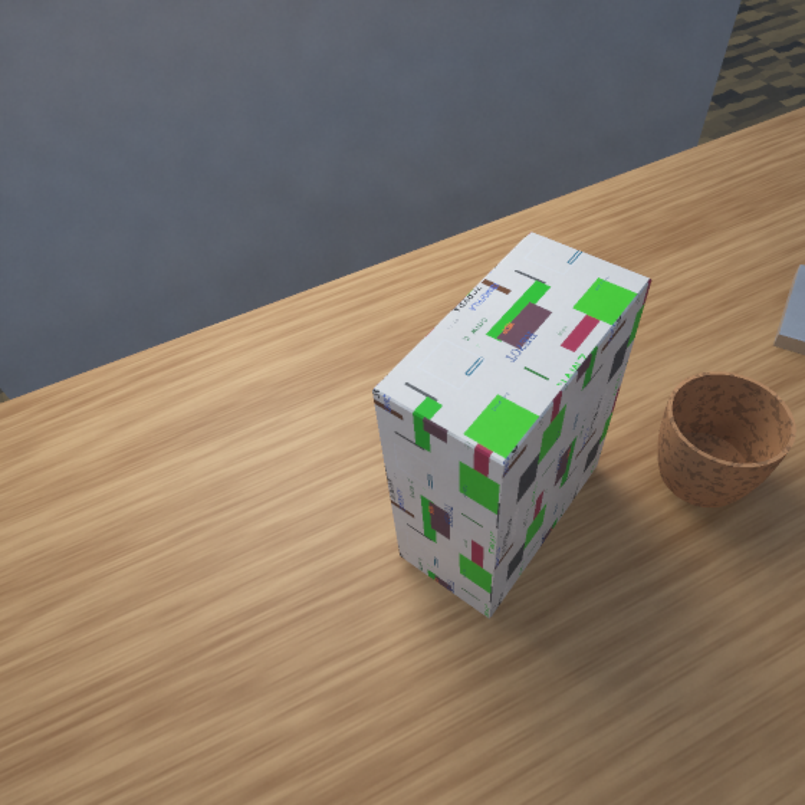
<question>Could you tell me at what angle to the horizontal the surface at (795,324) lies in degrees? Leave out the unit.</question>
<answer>0</answer>
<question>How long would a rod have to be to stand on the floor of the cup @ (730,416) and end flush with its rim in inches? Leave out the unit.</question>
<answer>1.7</answer>
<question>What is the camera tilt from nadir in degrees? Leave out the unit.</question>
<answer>39</answer>
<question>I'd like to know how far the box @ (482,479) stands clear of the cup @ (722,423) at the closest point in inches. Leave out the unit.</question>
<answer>1.0</answer>
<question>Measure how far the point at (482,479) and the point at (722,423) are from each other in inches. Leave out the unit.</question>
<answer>7.8</answer>
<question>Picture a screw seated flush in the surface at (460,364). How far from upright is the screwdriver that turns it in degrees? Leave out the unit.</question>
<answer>0</answer>
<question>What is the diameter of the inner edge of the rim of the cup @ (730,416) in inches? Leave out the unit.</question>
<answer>2.1</answer>
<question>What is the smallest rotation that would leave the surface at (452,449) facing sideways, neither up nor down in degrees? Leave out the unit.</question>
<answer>0</answer>
